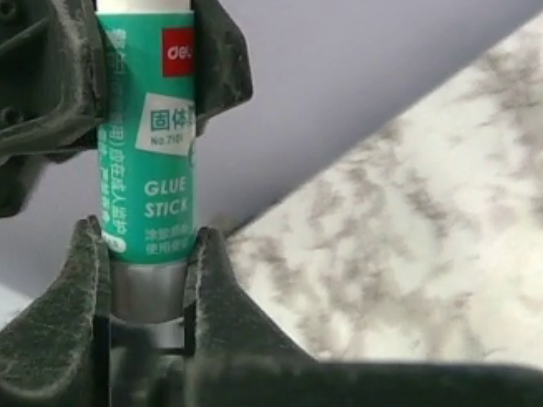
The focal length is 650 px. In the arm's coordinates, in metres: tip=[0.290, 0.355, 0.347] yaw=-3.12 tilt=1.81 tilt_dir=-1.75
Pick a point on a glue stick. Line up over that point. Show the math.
Glue stick: pixel (148, 127)
Spot straight below the gripper: (165, 241)
Gap right in the picture ≈ 0.023 m, ignoring height (the point only appears left of the landing spot because of the viewpoint)
Gap up in the picture ≈ -0.013 m, ignoring height (the point only appears above the landing spot because of the viewpoint)
Picture right, in the arm's axes = (cos(yaw), sin(yaw)) = (cos(-3.12), sin(-3.12)) = (-1.000, -0.022)
Picture up, in the arm's axes = (-sin(yaw), cos(yaw)) = (0.022, -1.000)
Move = gap right × picture right + gap up × picture up = 0.023 × (-1.000, -0.022) + (-0.013) × (0.022, -1.000) = (-0.023, 0.012) m
Goal = tip + move = (0.290, 0.355) + (-0.023, 0.012) = (0.267, 0.367) m
Distance to move = √((-0.023)² + 0.012²) = 0.026 m
Already lined up (within 0.02 m)? 0.026 ≥ 0.02, so no
